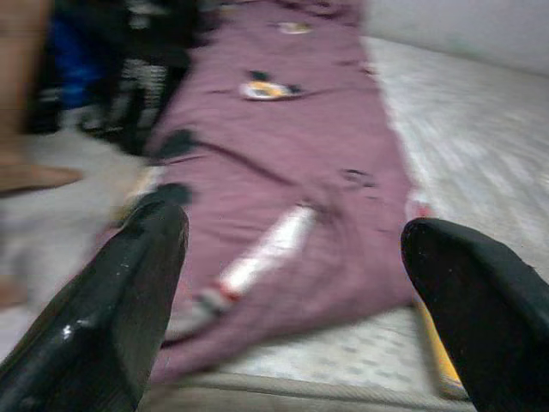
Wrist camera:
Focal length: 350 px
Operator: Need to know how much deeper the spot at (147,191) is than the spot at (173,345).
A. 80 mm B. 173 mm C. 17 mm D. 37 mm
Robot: B
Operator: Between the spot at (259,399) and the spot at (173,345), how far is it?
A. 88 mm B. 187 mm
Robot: A
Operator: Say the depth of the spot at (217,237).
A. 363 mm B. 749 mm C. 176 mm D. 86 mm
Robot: A
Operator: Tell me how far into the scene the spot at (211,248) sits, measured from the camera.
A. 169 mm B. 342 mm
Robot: B
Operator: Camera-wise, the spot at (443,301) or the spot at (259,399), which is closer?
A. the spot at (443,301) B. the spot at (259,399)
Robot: A
